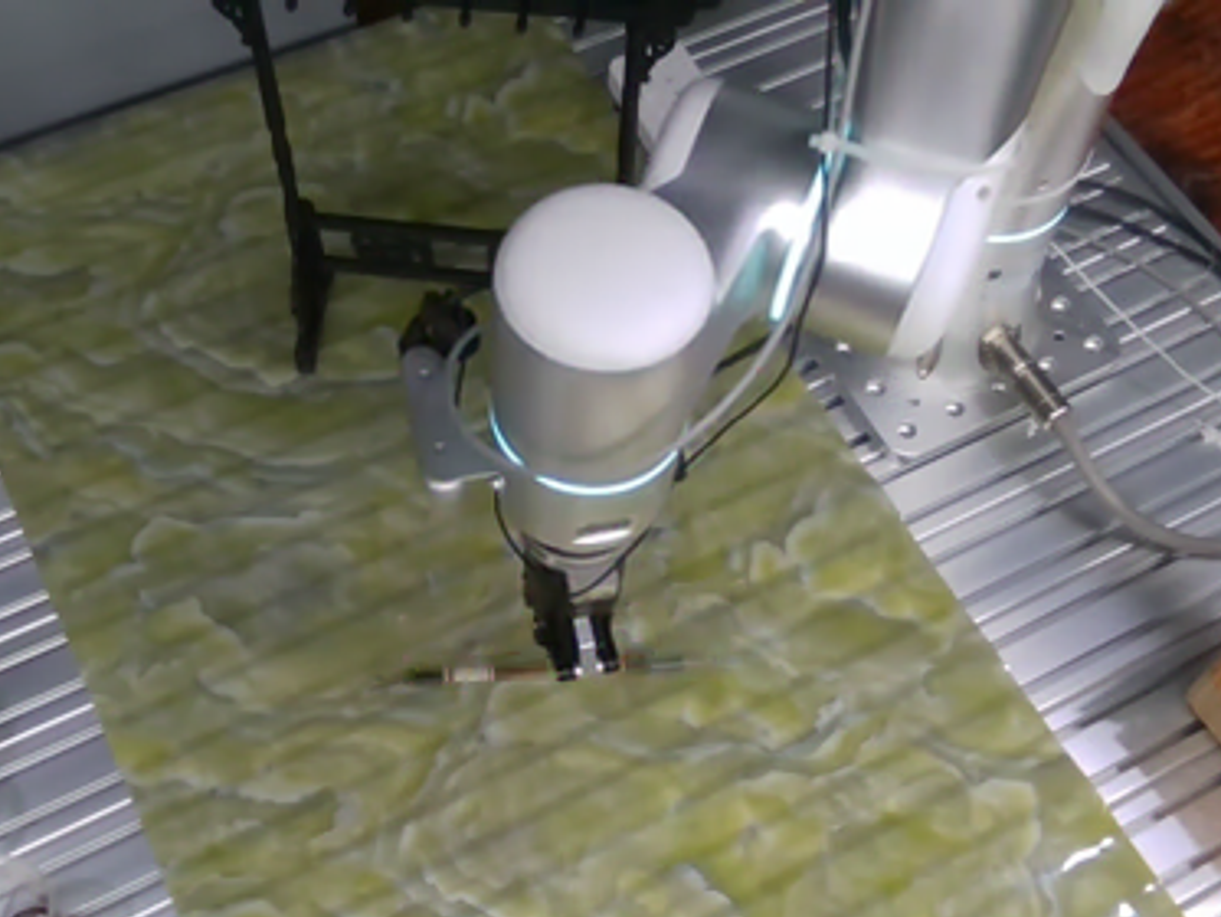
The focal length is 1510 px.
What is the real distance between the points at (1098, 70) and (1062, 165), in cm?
9.1
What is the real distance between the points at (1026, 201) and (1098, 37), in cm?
15.3
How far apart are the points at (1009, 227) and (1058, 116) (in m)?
0.104
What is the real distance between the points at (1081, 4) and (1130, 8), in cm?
2.8
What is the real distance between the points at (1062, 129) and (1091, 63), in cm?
6.1
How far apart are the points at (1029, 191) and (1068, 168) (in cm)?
3.0
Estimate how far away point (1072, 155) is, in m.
1.020
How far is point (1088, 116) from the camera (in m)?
0.989
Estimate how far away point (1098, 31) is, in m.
0.901
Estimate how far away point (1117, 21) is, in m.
0.891
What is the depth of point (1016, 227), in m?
1.069
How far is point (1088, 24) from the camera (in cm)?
89.9
